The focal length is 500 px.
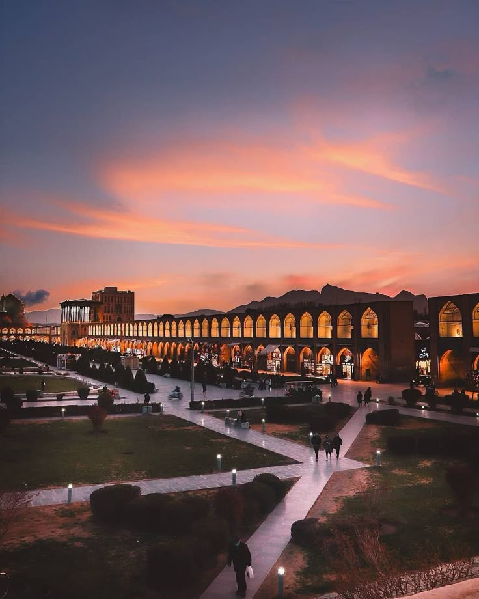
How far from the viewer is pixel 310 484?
612 inches

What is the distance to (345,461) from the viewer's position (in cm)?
1853

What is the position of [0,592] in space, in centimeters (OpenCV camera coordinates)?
(-409, 503, 861)

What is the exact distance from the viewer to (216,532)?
1062 cm

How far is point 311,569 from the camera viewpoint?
9867 mm

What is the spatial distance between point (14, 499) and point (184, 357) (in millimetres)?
66655

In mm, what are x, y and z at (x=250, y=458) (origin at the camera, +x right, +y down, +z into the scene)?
(426, 5953, 18781)

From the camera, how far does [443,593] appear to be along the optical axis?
5.37m

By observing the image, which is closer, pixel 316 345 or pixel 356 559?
pixel 356 559

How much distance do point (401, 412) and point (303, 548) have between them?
2074 cm

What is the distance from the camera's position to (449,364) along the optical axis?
41938 millimetres

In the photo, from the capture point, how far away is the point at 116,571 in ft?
31.8

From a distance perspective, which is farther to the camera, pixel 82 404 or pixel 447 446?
pixel 82 404

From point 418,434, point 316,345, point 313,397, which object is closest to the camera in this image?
point 418,434

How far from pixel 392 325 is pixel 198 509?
3745 cm

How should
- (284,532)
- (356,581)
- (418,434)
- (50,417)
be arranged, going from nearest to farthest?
(356,581) < (284,532) < (418,434) < (50,417)

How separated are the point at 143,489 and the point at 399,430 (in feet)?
46.4

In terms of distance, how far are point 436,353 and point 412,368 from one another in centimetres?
524

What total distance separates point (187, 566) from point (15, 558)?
3.67 meters

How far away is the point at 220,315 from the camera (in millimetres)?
71125

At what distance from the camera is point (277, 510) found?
1323 centimetres

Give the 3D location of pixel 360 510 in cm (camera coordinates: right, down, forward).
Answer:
(317, 550, 1312)

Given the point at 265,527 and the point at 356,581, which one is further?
the point at 265,527
